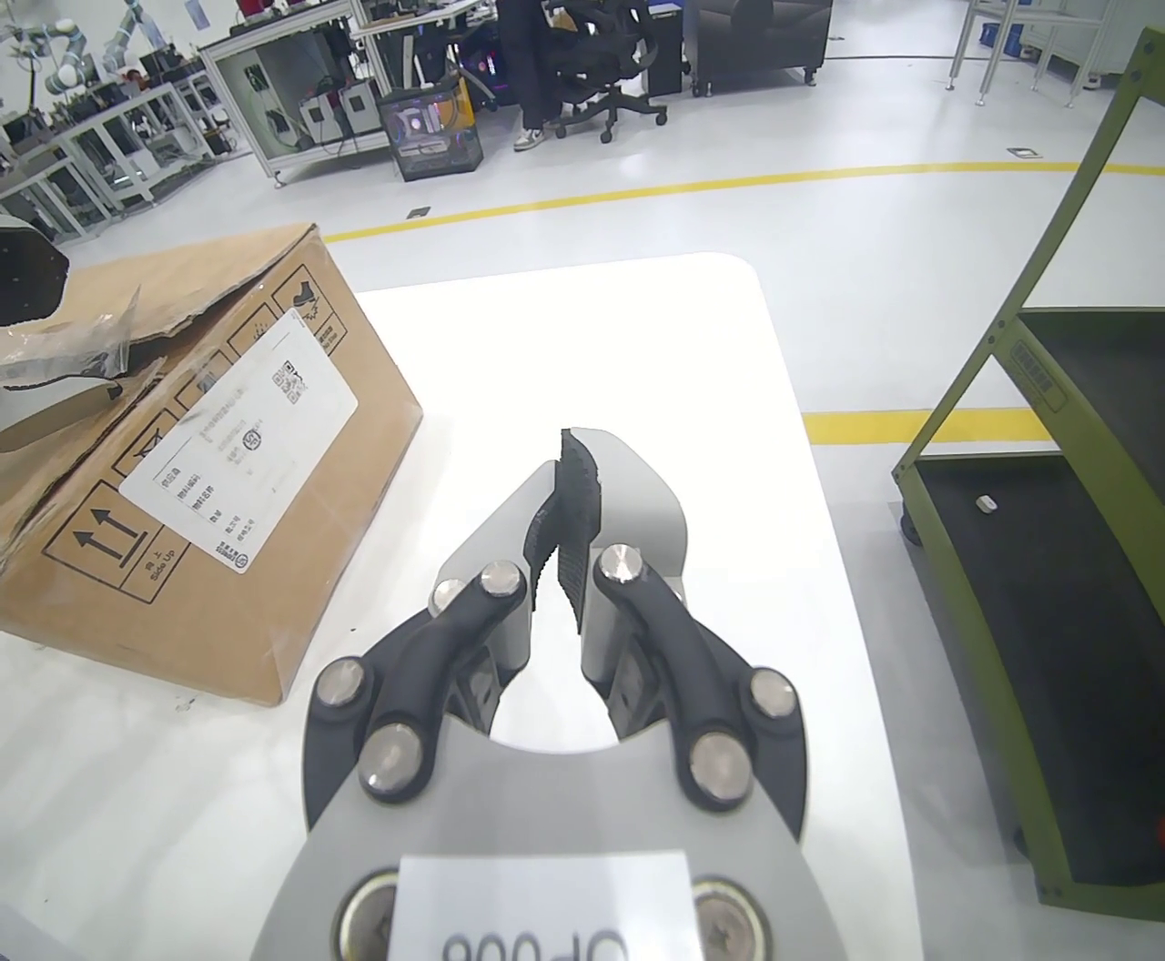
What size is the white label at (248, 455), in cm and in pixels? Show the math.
Actual span ≈ 12.1 cm
Endpoints: (177, 533), (332, 363)
Span in the image = √((332 − 177)² + (533 − 363)²) = 230 px
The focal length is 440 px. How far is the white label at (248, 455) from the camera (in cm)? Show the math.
Distance = focal length × actual span ÷ span in the image = 440 × 12.1 ÷ 230 = 23.1 cm
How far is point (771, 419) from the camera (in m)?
0.308
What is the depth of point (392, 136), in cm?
238.4
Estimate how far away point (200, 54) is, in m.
2.469
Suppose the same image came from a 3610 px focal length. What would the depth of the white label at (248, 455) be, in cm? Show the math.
Distance = focal length × actual span ÷ span in the image = 3610 × 12.1 ÷ 230 = 189.9 cm
